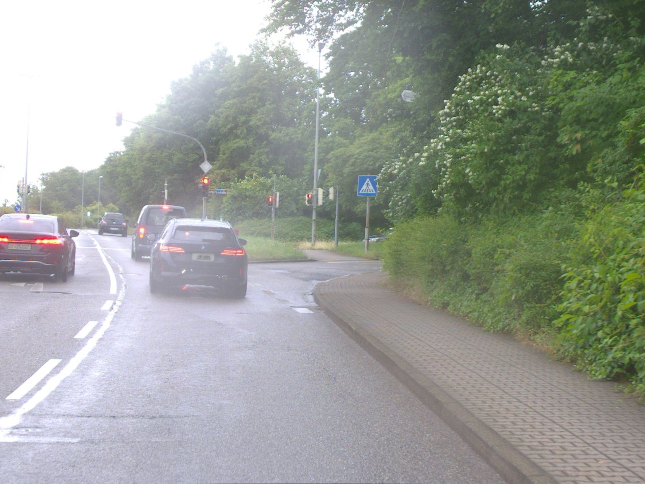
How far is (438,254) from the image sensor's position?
81.7 feet

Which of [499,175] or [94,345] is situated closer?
[94,345]

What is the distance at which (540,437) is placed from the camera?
9.13 m

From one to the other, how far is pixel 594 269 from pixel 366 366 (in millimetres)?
2682

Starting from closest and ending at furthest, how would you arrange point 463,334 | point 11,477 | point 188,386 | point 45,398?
point 11,477, point 45,398, point 188,386, point 463,334

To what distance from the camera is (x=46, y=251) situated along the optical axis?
2851 centimetres

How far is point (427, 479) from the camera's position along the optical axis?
8.31m

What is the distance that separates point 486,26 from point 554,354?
1534 centimetres

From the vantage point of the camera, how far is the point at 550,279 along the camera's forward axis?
53.0 feet

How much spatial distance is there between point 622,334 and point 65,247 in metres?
18.4

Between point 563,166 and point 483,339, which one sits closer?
point 483,339

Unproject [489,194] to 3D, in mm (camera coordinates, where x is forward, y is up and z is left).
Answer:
(21139, 725, -2560)

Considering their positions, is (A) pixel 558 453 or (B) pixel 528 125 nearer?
(A) pixel 558 453

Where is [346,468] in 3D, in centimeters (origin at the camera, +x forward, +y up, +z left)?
(860, -140, -15)

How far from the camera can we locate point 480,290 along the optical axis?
21.3m

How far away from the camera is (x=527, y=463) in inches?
325

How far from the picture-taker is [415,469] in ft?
28.4

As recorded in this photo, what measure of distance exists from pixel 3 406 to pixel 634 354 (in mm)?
5209

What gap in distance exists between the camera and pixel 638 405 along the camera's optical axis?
1072 cm

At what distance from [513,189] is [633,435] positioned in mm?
11604

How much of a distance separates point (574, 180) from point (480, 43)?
6534mm

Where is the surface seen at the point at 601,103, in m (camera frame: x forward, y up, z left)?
(18.51, 1.83, -3.73)

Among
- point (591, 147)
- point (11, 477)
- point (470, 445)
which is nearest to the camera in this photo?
point (11, 477)
